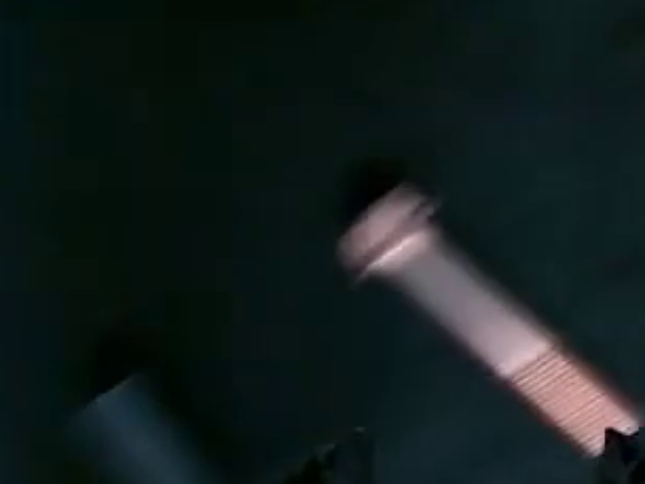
[INFO] the surface at (51, 110) / the surface at (369, 136) distance: 7.4 cm.
[INFO] distance from camera to the surface at (37, 199): 23.5 cm.
[INFO] the surface at (290, 79) z-depth: 22.6 cm.
[INFO] depth of the surface at (159, 231): 23.2 cm.
[INFO] Euclidean distance the surface at (37, 199) to the surface at (290, 79): 6.6 cm.
[INFO] the surface at (51, 110) depth (from camera): 23.4 cm.
[INFO] camera range to the surface at (130, 39): 23.1 cm.
